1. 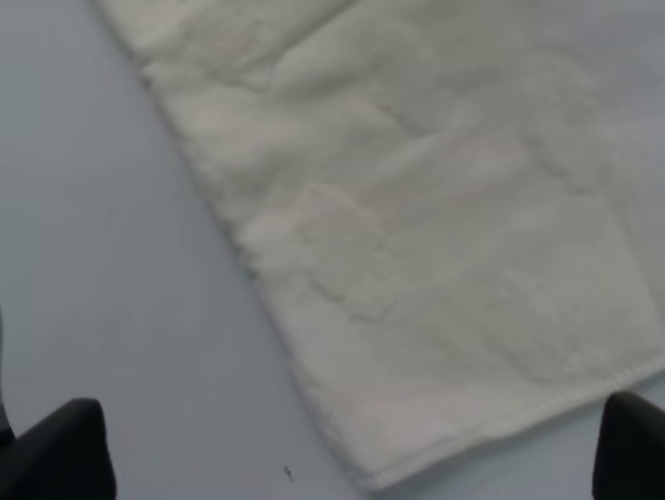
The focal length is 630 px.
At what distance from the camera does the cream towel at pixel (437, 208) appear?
219 mm
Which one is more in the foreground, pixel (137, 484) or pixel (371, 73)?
Pixel (371, 73)
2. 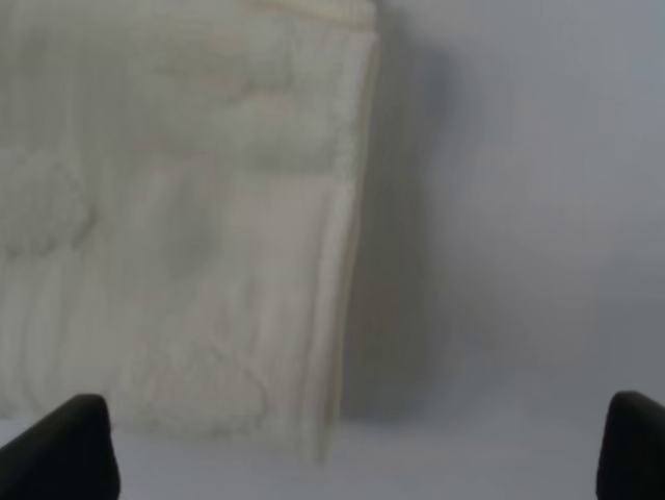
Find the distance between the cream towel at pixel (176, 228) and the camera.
174 mm
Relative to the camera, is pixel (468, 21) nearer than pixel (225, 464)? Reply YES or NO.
YES
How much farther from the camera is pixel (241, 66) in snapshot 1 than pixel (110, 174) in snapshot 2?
48 mm
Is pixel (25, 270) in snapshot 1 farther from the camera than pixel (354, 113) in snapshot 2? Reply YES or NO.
YES
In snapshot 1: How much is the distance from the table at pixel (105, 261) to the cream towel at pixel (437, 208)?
128 mm
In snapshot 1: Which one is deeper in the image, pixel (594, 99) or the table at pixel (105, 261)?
The table at pixel (105, 261)
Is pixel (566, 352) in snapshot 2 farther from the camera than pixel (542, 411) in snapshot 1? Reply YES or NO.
NO
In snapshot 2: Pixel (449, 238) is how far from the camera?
175 mm
